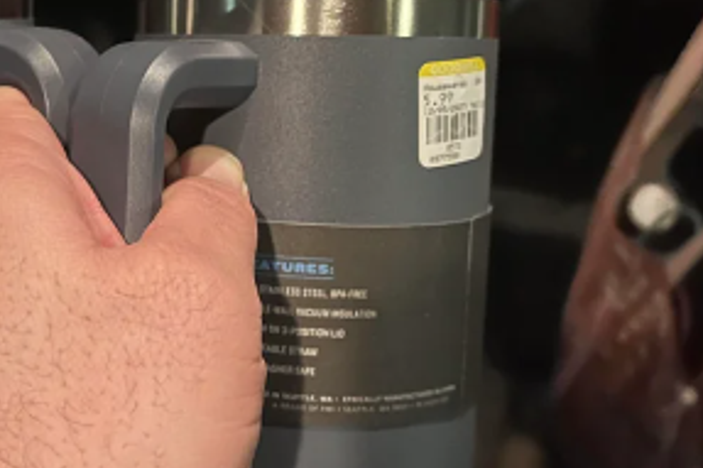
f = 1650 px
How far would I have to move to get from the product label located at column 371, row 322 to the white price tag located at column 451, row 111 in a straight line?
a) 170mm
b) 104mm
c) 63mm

c

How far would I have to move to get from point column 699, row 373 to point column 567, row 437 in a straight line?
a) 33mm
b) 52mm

b

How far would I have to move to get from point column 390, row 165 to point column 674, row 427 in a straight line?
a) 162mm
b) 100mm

a

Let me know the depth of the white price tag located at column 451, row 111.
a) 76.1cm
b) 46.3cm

b

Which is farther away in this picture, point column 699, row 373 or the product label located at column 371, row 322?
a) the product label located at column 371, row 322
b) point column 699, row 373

b

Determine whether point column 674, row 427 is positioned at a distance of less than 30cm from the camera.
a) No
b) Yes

a

